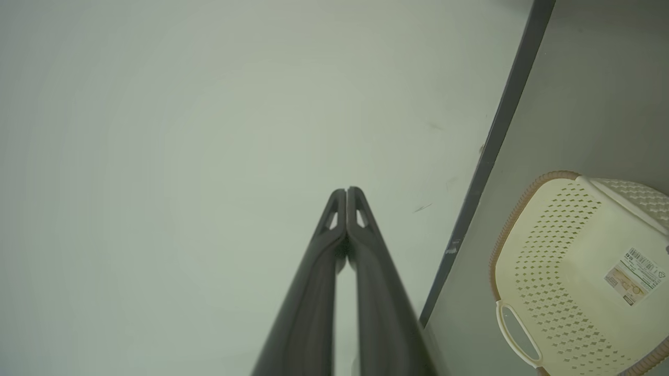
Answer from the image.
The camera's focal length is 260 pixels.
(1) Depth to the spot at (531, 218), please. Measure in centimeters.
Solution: 41.7 centimeters
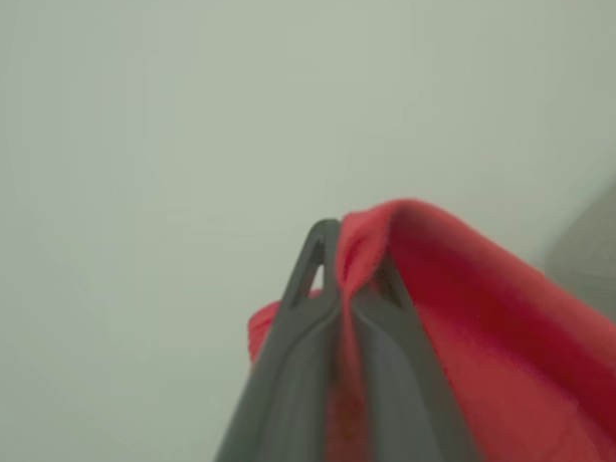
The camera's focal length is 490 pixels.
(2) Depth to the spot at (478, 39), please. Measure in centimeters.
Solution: 61.1 centimeters
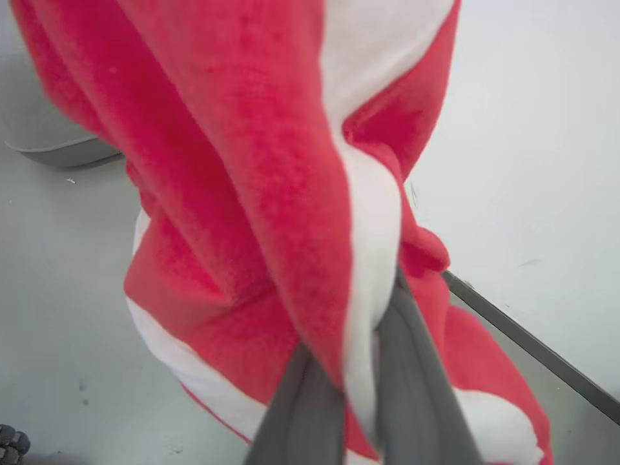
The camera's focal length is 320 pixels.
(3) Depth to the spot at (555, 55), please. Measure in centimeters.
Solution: 36.3 centimeters
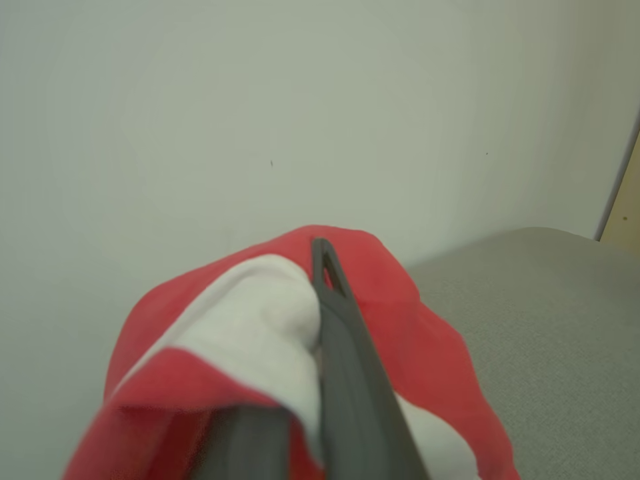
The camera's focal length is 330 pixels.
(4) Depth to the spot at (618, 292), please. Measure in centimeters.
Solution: 59.2 centimeters
